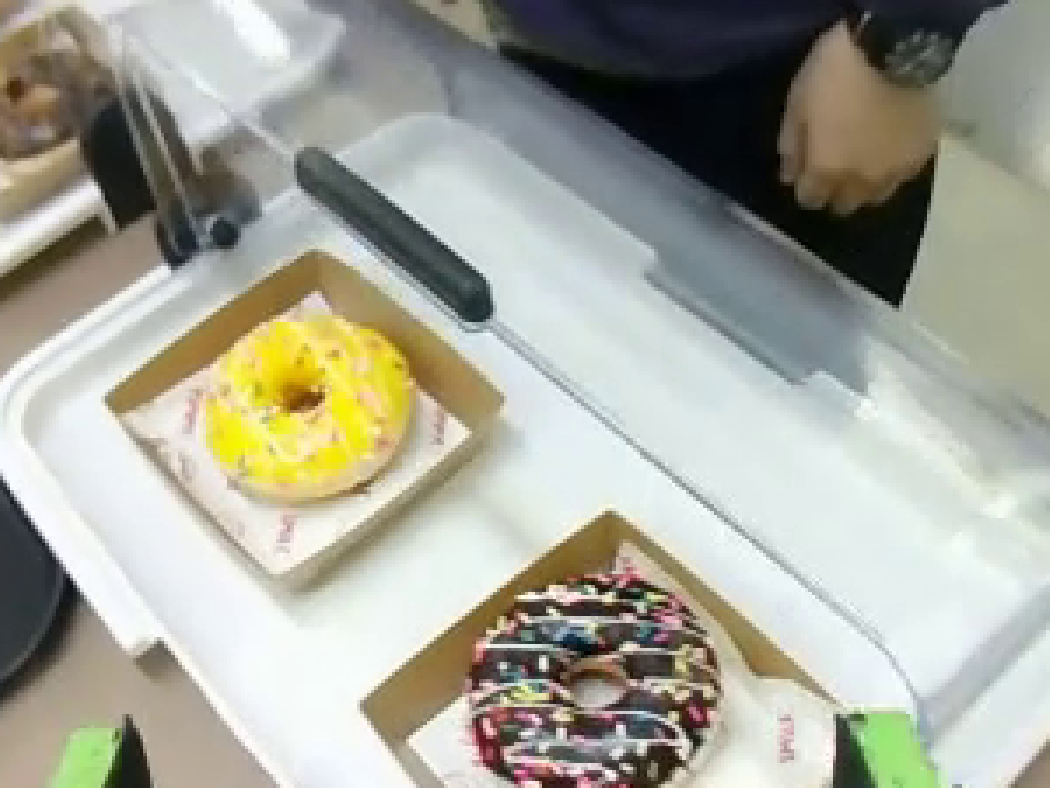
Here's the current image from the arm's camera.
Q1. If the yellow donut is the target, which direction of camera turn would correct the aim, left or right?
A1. left

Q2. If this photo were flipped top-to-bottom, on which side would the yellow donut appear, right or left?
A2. left

